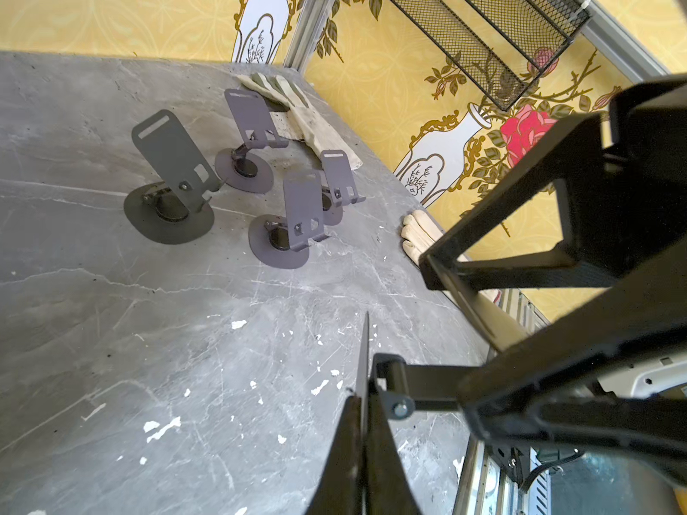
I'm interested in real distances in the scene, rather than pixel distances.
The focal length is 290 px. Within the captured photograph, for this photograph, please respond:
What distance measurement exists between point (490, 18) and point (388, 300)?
1.457 ft

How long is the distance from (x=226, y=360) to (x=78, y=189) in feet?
0.73

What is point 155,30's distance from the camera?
0.46m

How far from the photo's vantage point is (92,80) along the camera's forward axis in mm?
382

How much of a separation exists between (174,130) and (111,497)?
10.98 inches

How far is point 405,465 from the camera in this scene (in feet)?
1.04

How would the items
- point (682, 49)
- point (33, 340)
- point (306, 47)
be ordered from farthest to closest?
point (306, 47), point (682, 49), point (33, 340)

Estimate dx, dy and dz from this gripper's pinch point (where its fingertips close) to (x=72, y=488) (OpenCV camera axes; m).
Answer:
(-0.181, 0.093, 0.104)

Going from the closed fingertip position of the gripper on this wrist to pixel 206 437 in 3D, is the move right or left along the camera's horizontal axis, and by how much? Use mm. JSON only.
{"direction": "left", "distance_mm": 118}

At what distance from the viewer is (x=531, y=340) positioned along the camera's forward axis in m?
0.07

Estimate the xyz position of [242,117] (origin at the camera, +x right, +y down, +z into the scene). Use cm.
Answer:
(-13.0, -16.9, 37.3)

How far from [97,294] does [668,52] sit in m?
0.81

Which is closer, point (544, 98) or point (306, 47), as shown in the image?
point (544, 98)

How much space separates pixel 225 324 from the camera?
11.93 inches

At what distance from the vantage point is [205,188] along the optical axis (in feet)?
1.03

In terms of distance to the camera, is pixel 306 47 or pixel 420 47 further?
pixel 306 47

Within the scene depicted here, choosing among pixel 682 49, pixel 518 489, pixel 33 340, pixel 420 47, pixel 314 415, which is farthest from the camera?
pixel 420 47

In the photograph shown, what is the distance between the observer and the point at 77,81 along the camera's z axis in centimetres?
36.8

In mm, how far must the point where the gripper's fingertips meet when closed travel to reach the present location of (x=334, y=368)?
251

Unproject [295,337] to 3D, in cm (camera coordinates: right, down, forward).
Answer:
(-5.4, 8.5, 33.3)

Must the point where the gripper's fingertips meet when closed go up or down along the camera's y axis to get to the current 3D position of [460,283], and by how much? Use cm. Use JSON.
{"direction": "up", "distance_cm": 3.7}

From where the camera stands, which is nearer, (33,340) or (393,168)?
(33,340)

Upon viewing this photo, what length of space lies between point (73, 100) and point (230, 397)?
14.75 inches

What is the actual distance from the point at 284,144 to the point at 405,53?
0.41 meters

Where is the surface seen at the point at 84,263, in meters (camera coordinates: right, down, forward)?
(-0.232, 0.005, 0.269)

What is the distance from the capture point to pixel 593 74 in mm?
471

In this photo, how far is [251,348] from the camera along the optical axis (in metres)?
0.30
